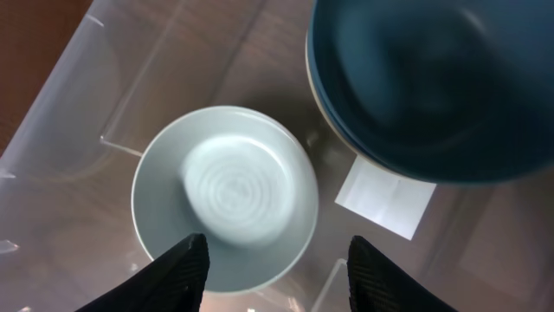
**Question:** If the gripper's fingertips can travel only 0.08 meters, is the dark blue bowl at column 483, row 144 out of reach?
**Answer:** Yes

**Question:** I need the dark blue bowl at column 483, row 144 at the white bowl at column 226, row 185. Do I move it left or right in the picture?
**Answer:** Left

